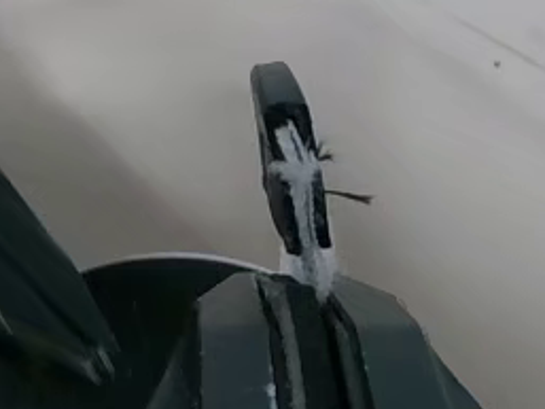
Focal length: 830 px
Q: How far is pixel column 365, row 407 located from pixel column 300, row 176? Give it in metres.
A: About 0.040 m.
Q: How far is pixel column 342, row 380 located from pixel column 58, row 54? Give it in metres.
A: About 0.199 m.
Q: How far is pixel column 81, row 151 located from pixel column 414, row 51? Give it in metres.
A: About 0.102 m.
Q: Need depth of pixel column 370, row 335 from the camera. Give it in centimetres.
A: Its depth is about 7.5 cm.
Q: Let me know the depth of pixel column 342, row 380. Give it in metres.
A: I'd say 0.072 m.
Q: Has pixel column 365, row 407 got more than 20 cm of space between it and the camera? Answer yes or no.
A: No.
